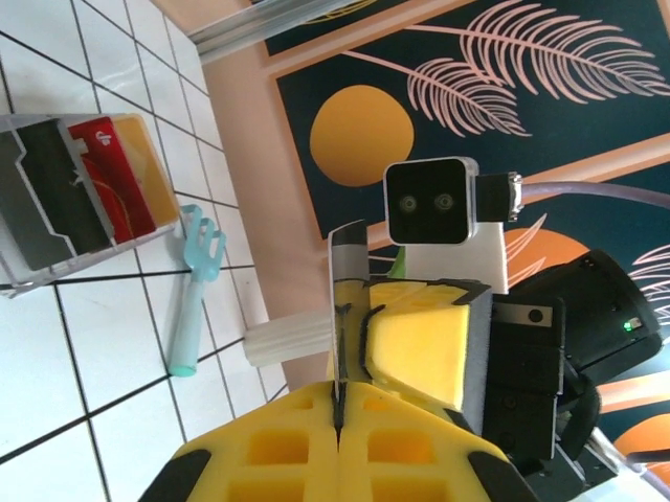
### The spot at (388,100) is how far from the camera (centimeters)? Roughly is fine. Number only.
72

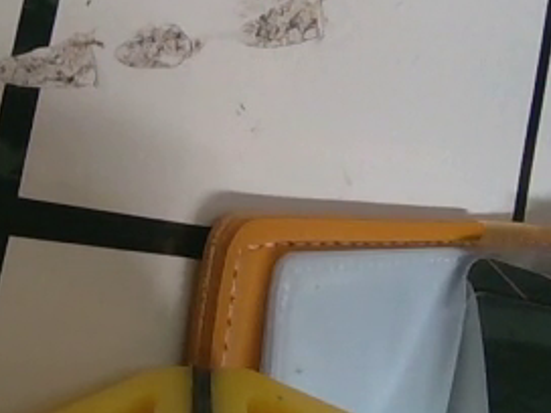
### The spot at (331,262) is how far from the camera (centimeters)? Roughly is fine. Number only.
11

